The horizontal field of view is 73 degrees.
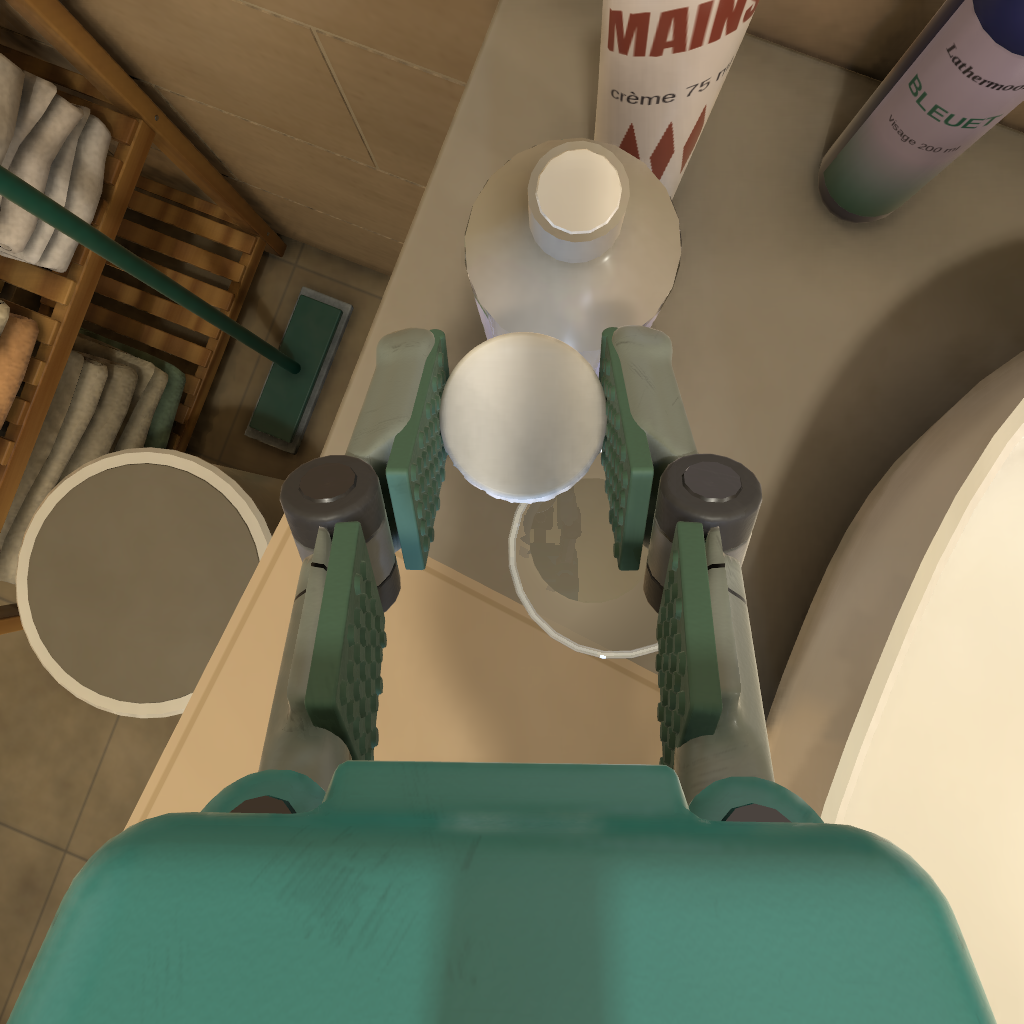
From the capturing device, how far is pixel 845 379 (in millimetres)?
339

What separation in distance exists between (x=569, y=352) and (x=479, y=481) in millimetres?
30

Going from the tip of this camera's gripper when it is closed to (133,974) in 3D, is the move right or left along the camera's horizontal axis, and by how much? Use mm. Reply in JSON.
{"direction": "left", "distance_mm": 28}

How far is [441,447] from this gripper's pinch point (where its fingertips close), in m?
0.018

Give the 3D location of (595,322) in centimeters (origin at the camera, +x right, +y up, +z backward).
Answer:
(2.5, 5.6, -20.2)

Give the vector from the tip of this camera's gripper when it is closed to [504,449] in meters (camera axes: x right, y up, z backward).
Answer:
(-0.004, -0.006, 0.004)

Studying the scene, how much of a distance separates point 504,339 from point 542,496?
0.031 metres

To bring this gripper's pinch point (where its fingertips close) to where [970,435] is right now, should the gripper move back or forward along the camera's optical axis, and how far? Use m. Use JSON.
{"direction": "forward", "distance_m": 0.076}

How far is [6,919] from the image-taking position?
3.593 feet

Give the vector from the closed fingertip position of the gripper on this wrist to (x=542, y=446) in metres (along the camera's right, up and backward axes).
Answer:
(0.004, -0.006, 0.004)

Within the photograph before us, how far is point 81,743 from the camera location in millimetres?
1092

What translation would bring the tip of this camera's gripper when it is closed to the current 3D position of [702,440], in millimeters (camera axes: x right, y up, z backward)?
(93, 18, -207)

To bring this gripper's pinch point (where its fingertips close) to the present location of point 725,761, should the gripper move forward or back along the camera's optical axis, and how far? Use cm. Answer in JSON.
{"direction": "back", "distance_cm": 5.6}

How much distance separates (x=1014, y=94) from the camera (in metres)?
0.233

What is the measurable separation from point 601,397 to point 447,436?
1.20 inches

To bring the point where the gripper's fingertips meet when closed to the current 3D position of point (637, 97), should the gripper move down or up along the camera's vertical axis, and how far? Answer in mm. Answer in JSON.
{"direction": "up", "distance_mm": 125}

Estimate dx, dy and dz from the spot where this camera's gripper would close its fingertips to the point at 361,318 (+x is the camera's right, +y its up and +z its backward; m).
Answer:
(-0.238, 0.286, -0.943)

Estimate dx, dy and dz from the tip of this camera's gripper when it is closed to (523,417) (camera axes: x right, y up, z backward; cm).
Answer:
(0.0, 0.0, 0.4)

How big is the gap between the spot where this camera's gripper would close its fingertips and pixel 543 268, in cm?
7.6

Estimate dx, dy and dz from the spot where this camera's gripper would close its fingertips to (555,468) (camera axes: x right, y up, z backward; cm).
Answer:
(0.6, -1.0, 0.4)
